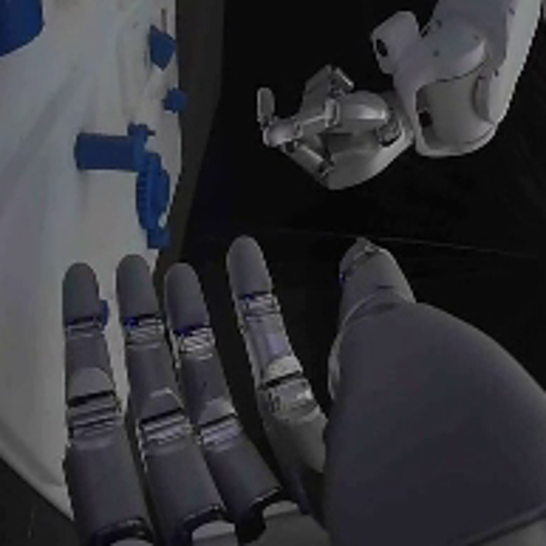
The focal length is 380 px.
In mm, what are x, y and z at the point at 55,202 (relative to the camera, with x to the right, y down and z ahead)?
(-101, -25, 163)

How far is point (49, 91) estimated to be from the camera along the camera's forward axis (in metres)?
0.166

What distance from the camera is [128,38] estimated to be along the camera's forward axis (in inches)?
9.37

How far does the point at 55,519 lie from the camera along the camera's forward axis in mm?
179

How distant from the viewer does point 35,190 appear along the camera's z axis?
0.147 meters

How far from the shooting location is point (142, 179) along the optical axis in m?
0.308

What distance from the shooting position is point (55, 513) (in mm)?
179

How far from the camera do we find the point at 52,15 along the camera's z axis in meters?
0.155

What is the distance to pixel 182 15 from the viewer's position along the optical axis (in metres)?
0.405

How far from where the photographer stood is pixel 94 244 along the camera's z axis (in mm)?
217

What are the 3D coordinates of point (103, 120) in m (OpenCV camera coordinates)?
(-0.108, -0.075, 0.226)
